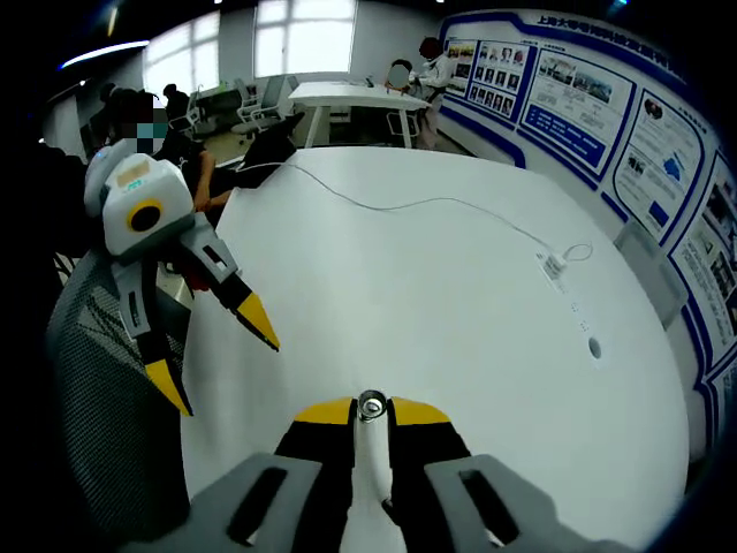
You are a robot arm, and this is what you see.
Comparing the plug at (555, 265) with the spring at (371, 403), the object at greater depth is the plug.
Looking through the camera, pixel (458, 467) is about 49 mm away.
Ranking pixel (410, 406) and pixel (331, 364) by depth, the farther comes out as pixel (331, 364).
